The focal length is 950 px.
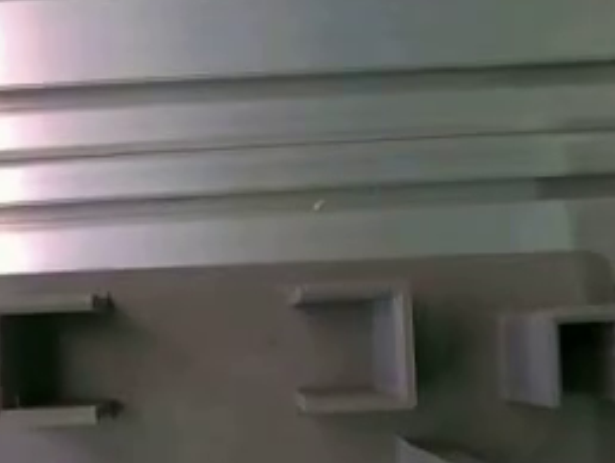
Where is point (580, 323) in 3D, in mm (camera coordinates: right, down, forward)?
(86, 29, 304)

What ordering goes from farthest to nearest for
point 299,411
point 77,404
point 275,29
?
point 275,29 → point 299,411 → point 77,404

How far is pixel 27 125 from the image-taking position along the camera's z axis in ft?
1.047

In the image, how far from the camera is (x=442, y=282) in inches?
12.65

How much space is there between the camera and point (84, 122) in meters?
0.321

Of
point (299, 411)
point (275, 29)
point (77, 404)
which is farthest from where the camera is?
point (275, 29)

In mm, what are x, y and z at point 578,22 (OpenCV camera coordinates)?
(93, -72, 342)

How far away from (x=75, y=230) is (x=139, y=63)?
6.1 centimetres

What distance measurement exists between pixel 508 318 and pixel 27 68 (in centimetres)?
18.2

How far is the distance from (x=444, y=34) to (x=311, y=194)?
7.2 centimetres

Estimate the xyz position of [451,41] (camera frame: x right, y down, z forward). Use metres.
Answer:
(0.049, -0.065, 0.336)

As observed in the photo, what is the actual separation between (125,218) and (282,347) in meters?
0.069

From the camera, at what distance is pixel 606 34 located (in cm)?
34.3

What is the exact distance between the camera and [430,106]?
33.4 cm

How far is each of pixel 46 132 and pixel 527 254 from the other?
16.8 centimetres

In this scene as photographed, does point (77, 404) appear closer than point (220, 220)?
Yes

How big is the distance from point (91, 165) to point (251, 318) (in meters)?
0.075

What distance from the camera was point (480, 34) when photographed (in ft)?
1.108

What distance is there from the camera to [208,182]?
323mm

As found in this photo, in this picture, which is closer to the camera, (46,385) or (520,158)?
(46,385)

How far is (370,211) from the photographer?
0.328m

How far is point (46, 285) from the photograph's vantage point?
0.306 metres
